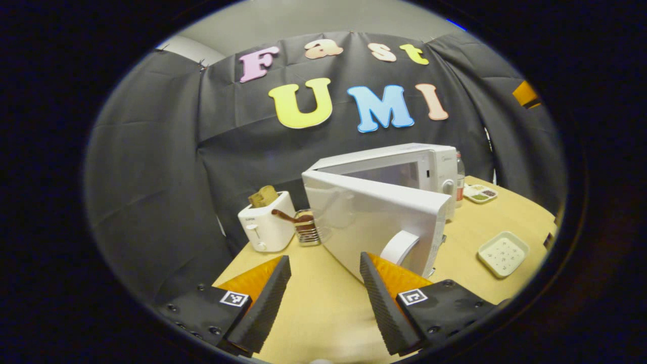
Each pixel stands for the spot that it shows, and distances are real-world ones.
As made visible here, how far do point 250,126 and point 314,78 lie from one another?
0.504 meters

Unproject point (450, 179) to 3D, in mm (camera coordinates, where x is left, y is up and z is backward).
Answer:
(-383, 16, -377)

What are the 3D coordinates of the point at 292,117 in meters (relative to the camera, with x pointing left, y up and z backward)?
(0.172, 0.413, -0.799)

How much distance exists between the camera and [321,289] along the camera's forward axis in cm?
31.3

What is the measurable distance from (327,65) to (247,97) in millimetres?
560

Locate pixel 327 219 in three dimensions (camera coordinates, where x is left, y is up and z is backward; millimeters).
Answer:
(-9, -93, -370)

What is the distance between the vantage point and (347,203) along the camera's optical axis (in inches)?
9.87

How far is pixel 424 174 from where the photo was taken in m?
0.411

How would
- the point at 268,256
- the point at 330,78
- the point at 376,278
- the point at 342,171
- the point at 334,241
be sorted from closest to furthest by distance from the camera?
the point at 376,278 < the point at 334,241 < the point at 342,171 < the point at 268,256 < the point at 330,78

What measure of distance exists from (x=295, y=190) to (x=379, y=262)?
2.523ft

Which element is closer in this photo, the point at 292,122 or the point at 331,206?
the point at 331,206

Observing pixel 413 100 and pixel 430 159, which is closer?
pixel 430 159

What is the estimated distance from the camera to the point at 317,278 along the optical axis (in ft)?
1.168

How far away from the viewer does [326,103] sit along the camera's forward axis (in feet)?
2.621

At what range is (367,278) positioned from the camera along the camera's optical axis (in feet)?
0.359

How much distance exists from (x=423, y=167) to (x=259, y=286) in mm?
483

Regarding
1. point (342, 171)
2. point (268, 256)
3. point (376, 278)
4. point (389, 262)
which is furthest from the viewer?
point (268, 256)

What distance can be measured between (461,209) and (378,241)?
555 mm

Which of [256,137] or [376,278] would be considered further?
[256,137]

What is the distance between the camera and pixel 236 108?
0.770m

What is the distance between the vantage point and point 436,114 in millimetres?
792

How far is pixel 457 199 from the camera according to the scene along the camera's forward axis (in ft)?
1.554

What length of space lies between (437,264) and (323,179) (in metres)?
0.374
